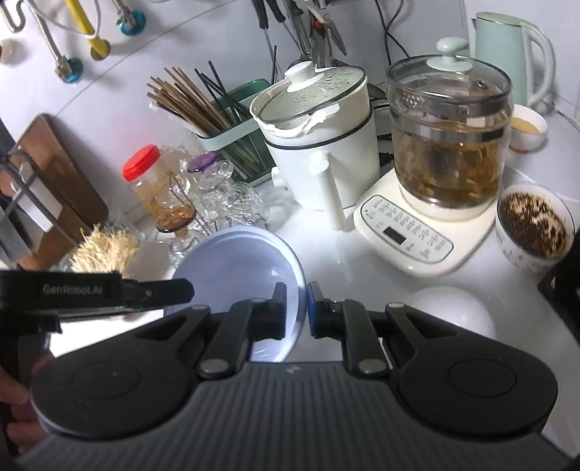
Give the 3D distance separating the plate at [239, 261] and point [416, 103]. Measure in cm. Round it. Leave out the unit. Answer: 22
When you look at this picture and think about how far things are from the camera, which would you say is nearer, the plate at [239, 261] or point [114, 307]? Answer: point [114, 307]
How far away does point [372, 344] sit from the point where this was shot, in cm? Round it. Leave out the unit. Answer: 7
how far away is point [385, 61] from the camera in this shot
Measure in cm. Round it. Leave out the unit. Answer: 56
is point [344, 310] further away than 4cm from cam
Reply YES or NO. Answer: YES
